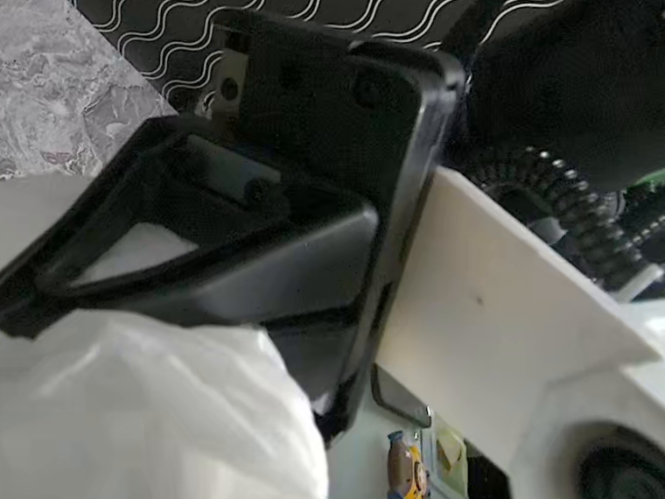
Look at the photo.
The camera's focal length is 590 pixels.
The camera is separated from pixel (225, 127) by 16 cm.
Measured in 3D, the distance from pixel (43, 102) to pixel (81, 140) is 5 cm.
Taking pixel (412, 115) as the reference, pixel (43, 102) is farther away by 38 cm.
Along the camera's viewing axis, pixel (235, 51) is 15 cm out.
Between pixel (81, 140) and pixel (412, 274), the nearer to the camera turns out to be pixel (412, 274).
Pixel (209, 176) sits 14 cm from the camera.
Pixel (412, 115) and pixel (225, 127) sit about 5 cm from each other.
